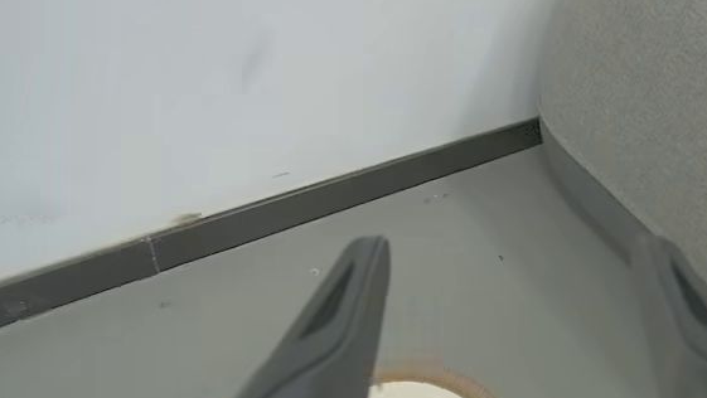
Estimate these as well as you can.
Seen from the camera, the spot at (174, 78) lies at a depth of 494 mm.
Of the spot at (610, 181) and the spot at (512, 135), the camera is closer to the spot at (610, 181).
The distance from the camera to the spot at (401, 93) is 598 mm.
